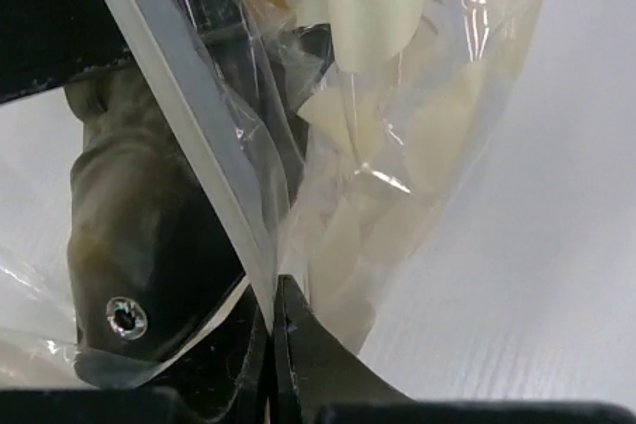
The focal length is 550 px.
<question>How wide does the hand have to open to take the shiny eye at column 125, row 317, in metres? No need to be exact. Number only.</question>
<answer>0.01</answer>
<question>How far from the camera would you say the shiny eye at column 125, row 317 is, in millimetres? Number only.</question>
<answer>123</answer>
